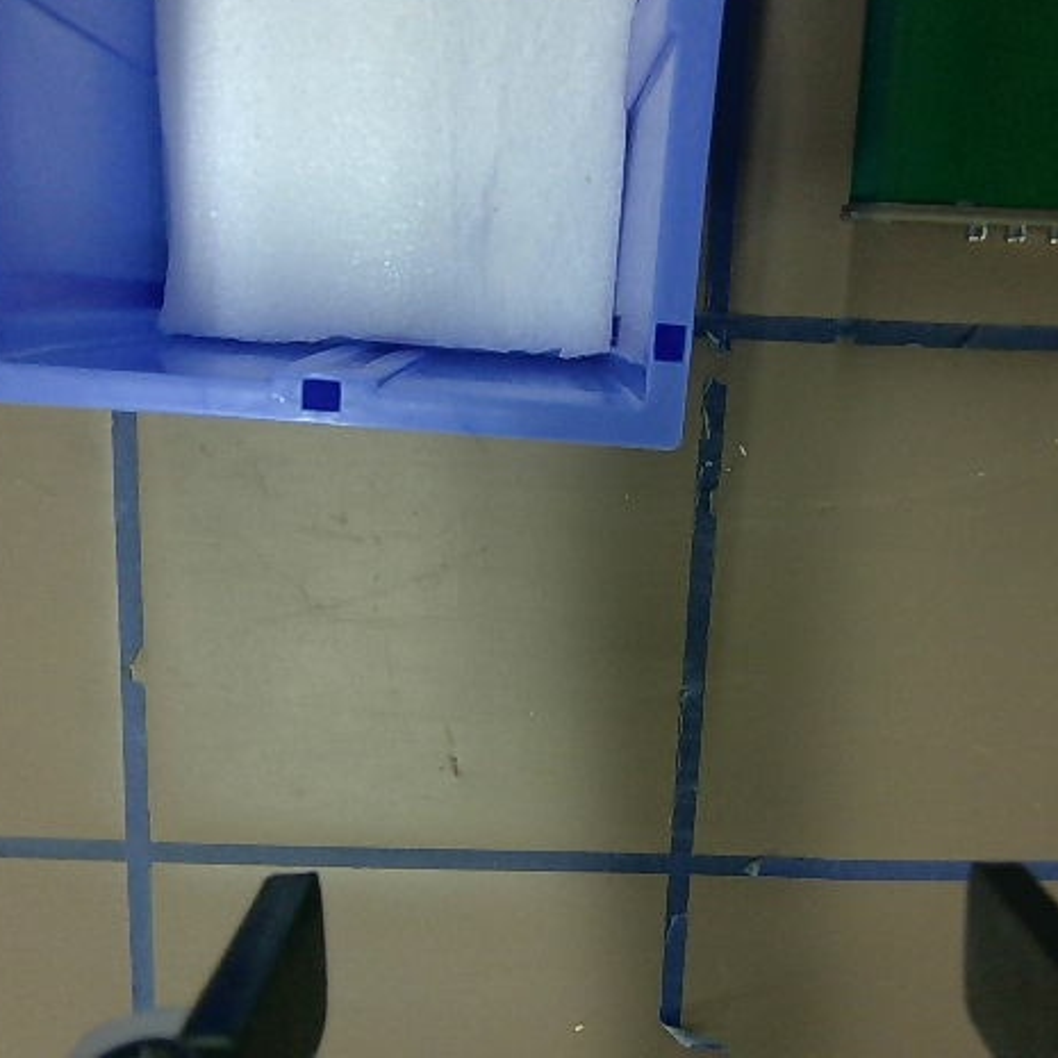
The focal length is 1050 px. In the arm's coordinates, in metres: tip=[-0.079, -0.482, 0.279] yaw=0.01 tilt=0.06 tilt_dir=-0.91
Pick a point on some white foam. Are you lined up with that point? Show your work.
White foam: pixel (394, 137)
Where the gripper would land: (566, 547)
Offset right in the picture ≈ -0.059 m
Offset up in the picture ≈ 0.158 m
Picture right, in the arm's axes = (cos(yaw), sin(yaw)) = (cos(0.01), sin(0.01)) = (1.000, 0.010)
Picture up, in the arm's axes = (-sin(yaw), cos(yaw)) = (-0.010, 1.000)
Move = offset right × picture right + offset up × picture up = -0.059 × (1.000, 0.010) + 0.158 × (-0.010, 1.000) = (-0.061, 0.157) m
Goal = tip + move = (-0.079, -0.482) + (-0.061, 0.157) = (-0.140, -0.325) m
Distance to move = √((-0.061)² + 0.157²) = 0.168 m
Lined up (within 0.02 m)? 0.168 ≥ 0.02, so no
